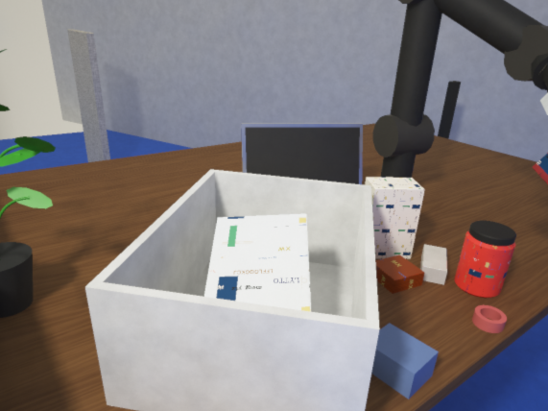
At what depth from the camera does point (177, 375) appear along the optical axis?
0.46 metres

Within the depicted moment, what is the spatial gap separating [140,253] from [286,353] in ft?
0.74

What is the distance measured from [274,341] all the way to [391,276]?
380 mm

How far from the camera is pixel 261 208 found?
0.80 meters

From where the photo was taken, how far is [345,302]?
2.307 ft

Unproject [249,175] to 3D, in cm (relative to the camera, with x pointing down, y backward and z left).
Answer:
(-5.5, -77.6, 4.5)

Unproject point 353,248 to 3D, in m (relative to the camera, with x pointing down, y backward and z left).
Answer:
(0.082, -0.790, -0.152)

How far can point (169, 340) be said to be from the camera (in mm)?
443

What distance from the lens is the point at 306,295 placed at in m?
0.53

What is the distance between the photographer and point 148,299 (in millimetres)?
426

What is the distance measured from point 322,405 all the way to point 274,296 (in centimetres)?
14.3

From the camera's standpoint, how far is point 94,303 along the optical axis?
0.44 metres

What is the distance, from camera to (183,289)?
687 mm

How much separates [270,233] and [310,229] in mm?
197

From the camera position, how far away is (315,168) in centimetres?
108.8

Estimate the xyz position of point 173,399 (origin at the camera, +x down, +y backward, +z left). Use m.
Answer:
(0.224, -0.478, 0.116)
